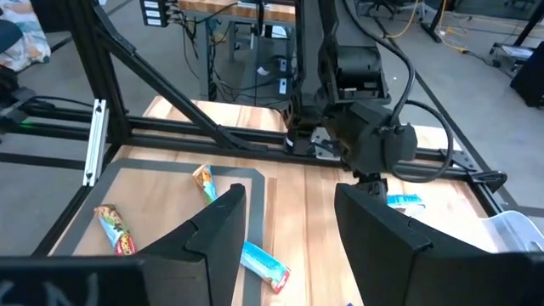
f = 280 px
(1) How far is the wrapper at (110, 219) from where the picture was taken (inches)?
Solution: 16.0 inches
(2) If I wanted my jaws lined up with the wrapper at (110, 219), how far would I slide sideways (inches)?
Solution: left 9.7 inches
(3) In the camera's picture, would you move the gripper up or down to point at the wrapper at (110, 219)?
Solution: down
